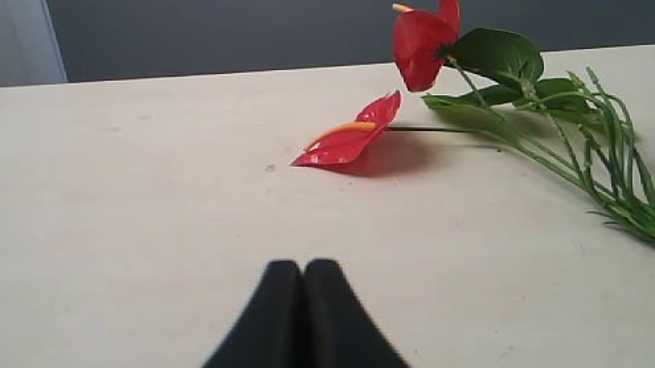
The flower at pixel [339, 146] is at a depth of 52.9 cm.
